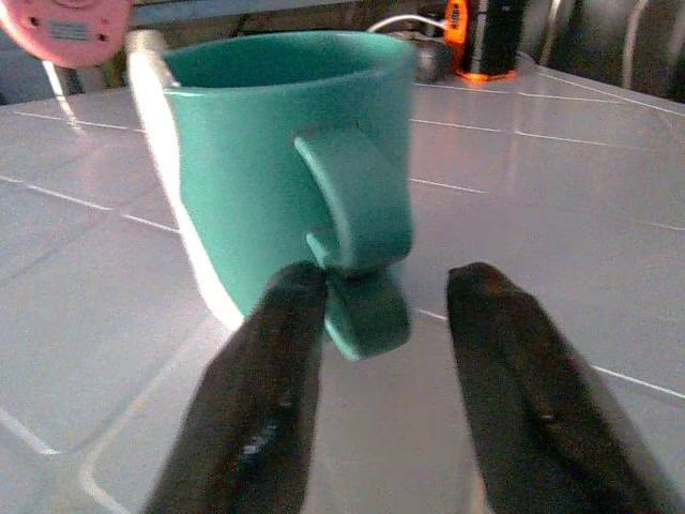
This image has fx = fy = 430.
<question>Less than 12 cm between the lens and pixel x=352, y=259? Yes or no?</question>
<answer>Yes.</answer>
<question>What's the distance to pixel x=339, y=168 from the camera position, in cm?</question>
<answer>9.1 cm.</answer>
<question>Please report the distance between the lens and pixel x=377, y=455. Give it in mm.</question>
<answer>120 mm.</answer>
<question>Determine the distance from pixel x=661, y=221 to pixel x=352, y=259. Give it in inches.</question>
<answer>8.0 in.</answer>
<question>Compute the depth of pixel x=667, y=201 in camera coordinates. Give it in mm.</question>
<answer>229 mm.</answer>
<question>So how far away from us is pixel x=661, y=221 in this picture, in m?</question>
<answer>0.215 m.</answer>
